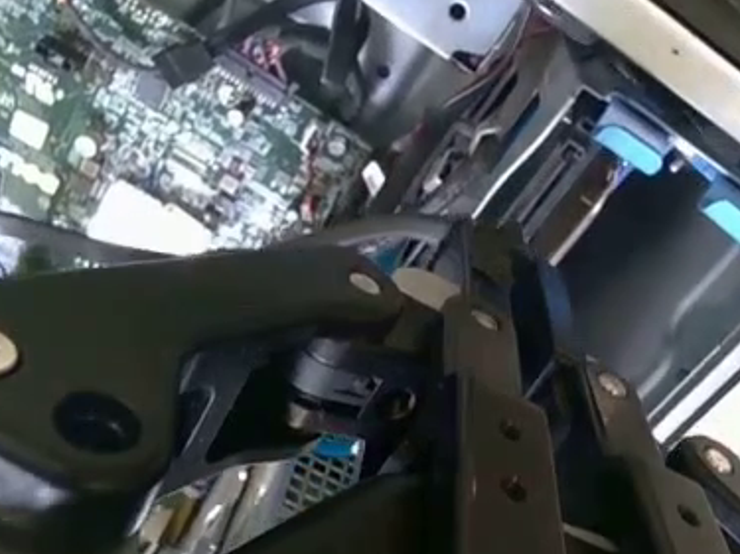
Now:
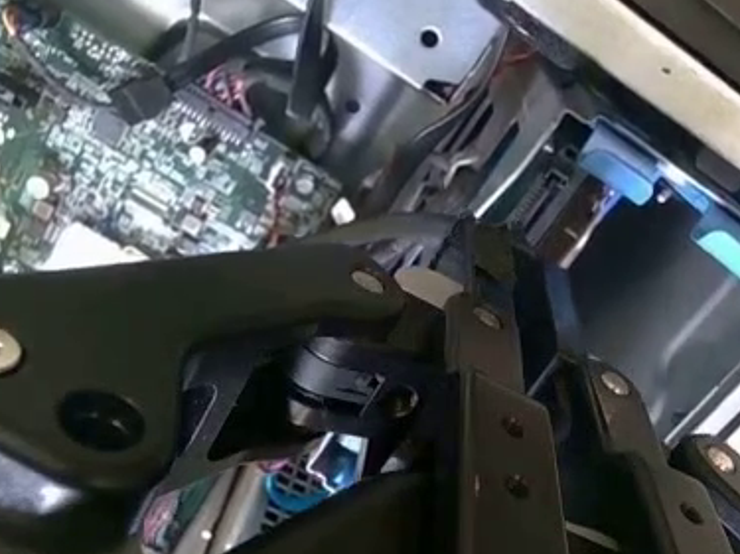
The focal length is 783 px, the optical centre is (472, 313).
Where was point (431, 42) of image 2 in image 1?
[459, 15]
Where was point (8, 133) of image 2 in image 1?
[58, 94]
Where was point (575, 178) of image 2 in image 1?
[590, 150]
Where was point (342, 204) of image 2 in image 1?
[372, 166]
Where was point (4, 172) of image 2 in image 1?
[54, 131]
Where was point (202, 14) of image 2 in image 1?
out of view
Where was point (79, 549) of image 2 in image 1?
on the gripper
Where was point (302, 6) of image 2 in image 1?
out of view
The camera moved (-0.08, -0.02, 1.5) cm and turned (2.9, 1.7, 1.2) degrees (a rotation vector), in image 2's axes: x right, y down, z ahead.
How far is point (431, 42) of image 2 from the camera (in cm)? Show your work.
Same point in image 1: (459, 15)
Lens distortion: small
With the camera's turn undone = (459, 15) rotated by (-2.9, -1.7, -1.2) degrees = (430, 60)
Shift in y = 60 - 42 = 18 px
Pixels from centre = 60 - 313 = -253 px
Depth = (focal length * move down - pixels from centre * move ahead) / shift = (783 * (-0.02) - (-253) * 1.5) / 18 = (-15.66 - (-379.5)) / 18 = 363.84 / 18 = 20.2 cm
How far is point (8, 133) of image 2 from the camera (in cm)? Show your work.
Same point in image 1: (58, 94)
Lens distortion: small
With the camera's turn undone = (58, 94) rotated by (-2.9, -1.7, -1.2) degrees = (29, 142)
Shift in x = 29 - 8 = 21 px
Pixels from centre = 29 - 472 = -443 px
Depth = (focal length * move right - pixels from centre * move ahead) / shift = (783 * (-0.08) - (-443) * 1.5) / 21 = (-62.64 - (-664.5)) / 21 = 601.86 / 21 = 28.7 cm
